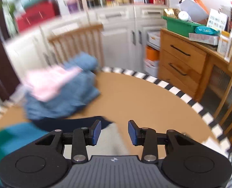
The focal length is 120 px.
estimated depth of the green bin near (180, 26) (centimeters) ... 55.9
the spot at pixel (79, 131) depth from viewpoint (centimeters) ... 8.7
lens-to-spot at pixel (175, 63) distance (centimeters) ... 74.2
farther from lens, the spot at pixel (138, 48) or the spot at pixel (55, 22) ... spot at pixel (138, 48)
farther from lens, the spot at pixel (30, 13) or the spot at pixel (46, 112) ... spot at pixel (30, 13)
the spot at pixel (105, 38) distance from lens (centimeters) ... 101.7
